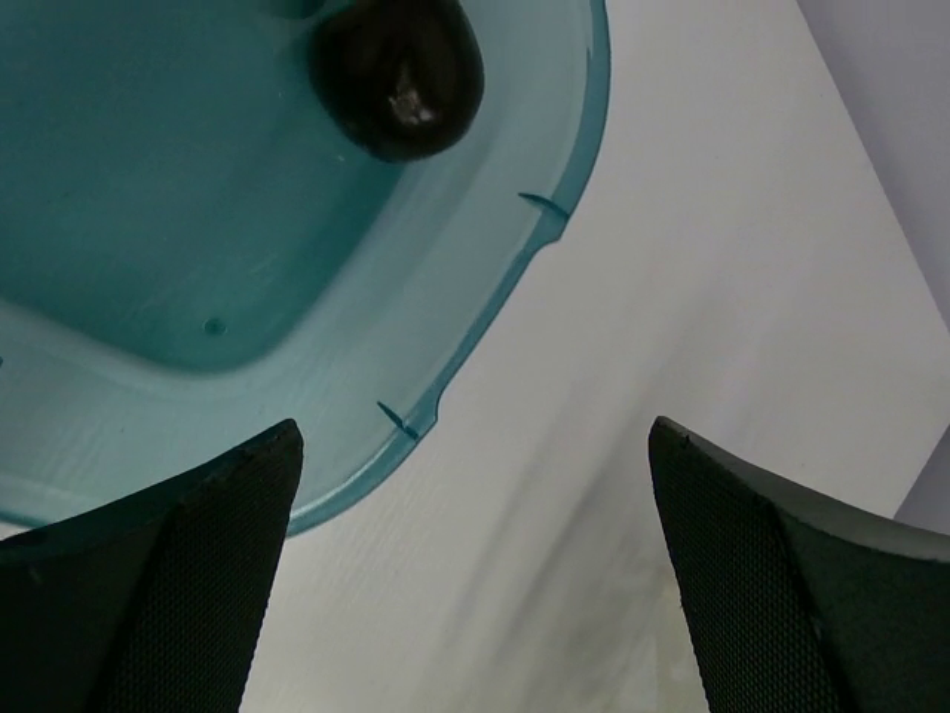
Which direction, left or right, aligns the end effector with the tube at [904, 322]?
Tube not found
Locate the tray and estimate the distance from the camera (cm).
[135, 239], 22.4 centimeters
